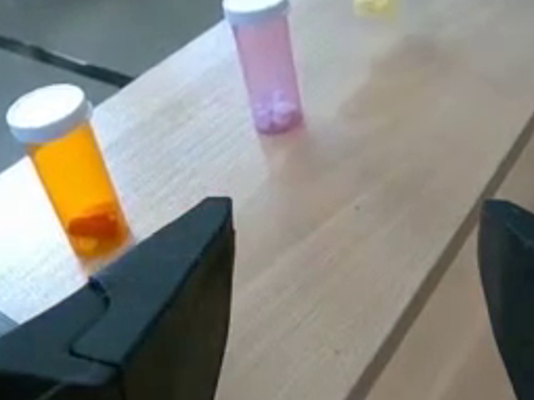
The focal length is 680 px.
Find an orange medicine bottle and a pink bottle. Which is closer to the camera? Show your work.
Orange medicine bottle: pixel (49, 112), depth ≈ 22.3 cm
Pink bottle: pixel (254, 3), depth ≈ 27.1 cm
Comparison: 22.3 < 27.1
Answer: orange medicine bottle
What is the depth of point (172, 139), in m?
0.309
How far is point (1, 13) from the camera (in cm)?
308.4
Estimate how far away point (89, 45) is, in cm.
268.6
